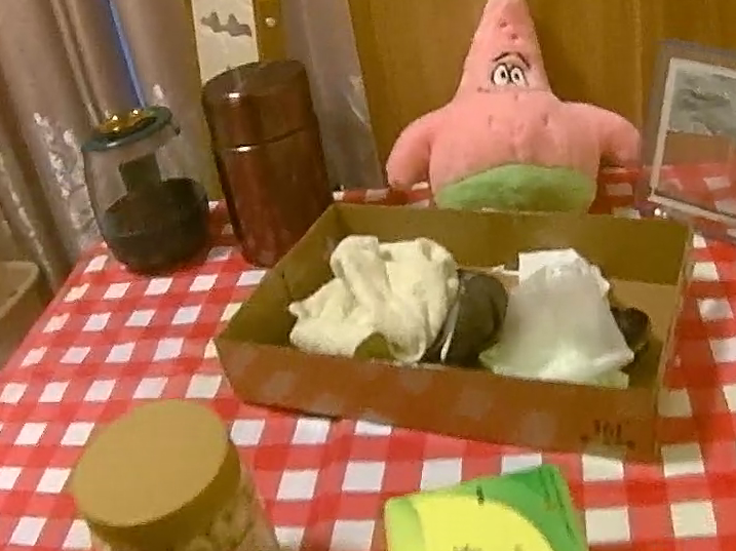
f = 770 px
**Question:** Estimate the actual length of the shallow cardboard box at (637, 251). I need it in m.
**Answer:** Roughly 0.340 metres.

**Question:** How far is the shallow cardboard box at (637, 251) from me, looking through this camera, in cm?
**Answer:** Roughly 63.4 centimetres.

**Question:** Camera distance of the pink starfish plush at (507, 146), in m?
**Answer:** Roughly 0.661 metres.

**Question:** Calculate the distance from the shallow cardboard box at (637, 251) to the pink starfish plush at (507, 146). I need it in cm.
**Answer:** Roughly 15.0 centimetres.

